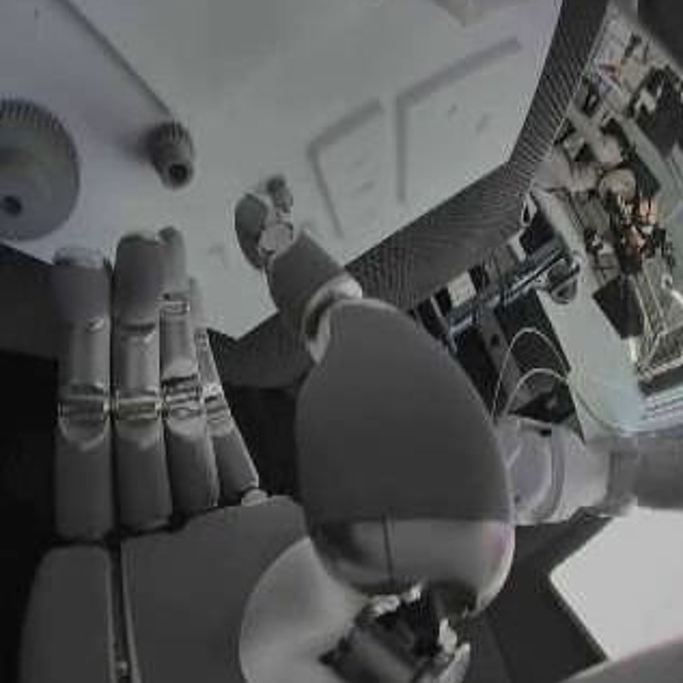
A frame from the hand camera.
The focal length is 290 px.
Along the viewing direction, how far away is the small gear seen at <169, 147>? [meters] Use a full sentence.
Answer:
In camera coordinates, the small gear seen at <169, 147> has a depth of 0.101 m.
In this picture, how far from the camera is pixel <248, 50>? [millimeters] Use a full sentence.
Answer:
The range from the camera to pixel <248, 50> is 90 mm.
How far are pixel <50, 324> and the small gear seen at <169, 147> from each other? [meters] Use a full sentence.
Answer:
Pixel <50, 324> and the small gear seen at <169, 147> sit about 0.167 m from each other.
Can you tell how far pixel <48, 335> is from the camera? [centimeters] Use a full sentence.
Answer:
The distance between the lens and pixel <48, 335> is 15.3 cm.
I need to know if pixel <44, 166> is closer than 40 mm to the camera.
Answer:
nope
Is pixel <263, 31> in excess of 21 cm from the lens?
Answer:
nope
